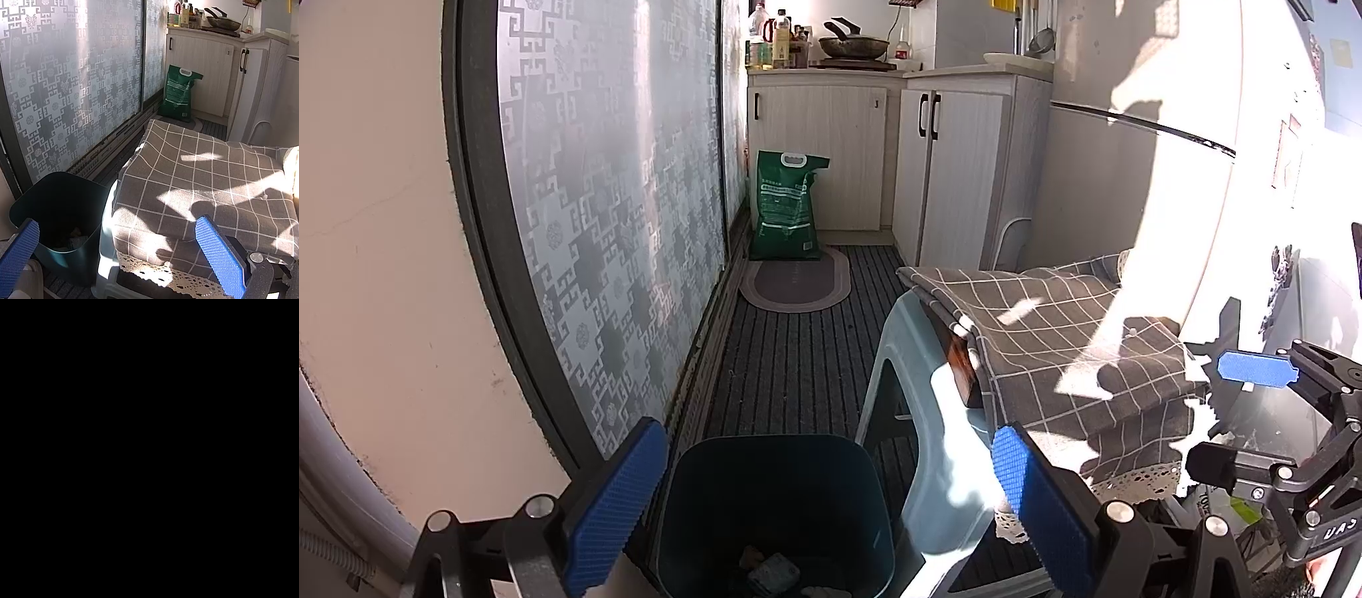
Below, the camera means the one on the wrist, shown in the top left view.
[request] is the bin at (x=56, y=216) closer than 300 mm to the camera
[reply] No.
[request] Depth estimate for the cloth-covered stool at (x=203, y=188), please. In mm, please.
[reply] 278 mm.
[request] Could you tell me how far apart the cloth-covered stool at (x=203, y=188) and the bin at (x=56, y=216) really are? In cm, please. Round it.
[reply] 50 cm.
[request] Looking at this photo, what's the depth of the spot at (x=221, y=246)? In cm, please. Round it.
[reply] 8 cm.
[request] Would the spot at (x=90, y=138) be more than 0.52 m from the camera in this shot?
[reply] Yes.
